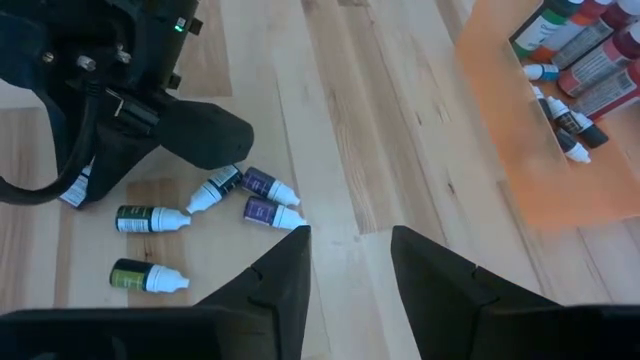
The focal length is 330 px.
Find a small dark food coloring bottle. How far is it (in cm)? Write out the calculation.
Pixel: (136, 275)
Edge pixels: (148, 291), (152, 264)
Apparent size = sqrt((152 - 148)^2 + (291 - 264)^2) = 27 px
Physical size: about 1.7 cm
Distance from the camera = focal length * physical size / apparent size = 330 * 1.7 / 27 = 20.8 cm
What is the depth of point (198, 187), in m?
0.261
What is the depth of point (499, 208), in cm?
31.2
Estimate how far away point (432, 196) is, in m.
0.302
